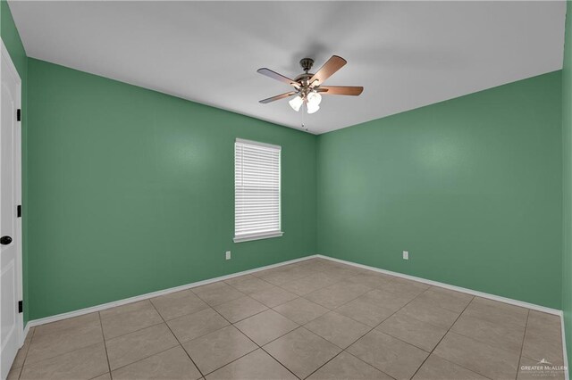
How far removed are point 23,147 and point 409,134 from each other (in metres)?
4.67

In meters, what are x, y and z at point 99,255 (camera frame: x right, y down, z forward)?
(-2.09, 0.74, 2.78)

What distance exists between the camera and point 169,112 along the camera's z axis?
10.9 ft

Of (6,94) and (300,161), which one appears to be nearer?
(6,94)

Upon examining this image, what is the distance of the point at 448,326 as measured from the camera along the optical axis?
244 centimetres

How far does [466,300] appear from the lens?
10.0 ft

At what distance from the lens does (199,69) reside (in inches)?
105

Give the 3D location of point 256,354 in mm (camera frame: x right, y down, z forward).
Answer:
(-235, 1333, 2010)

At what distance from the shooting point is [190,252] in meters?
3.50

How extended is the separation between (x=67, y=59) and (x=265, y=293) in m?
3.39

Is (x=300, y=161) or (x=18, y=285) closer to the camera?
(x=18, y=285)

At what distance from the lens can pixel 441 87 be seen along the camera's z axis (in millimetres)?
3121

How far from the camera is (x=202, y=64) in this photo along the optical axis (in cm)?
259

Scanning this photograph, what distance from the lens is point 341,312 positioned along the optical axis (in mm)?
2742

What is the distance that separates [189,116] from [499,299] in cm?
465

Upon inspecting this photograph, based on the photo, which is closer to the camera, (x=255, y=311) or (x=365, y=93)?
(x=255, y=311)

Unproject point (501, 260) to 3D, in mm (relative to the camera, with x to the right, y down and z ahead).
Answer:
(2638, 857, 3037)

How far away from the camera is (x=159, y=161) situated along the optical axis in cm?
324

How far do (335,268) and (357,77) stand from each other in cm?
316

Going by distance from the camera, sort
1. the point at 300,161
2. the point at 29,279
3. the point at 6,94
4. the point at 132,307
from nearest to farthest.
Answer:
the point at 6,94 → the point at 29,279 → the point at 132,307 → the point at 300,161

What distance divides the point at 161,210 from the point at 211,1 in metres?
2.45

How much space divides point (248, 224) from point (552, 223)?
387 centimetres

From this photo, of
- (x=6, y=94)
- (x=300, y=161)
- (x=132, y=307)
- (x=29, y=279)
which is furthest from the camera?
(x=300, y=161)
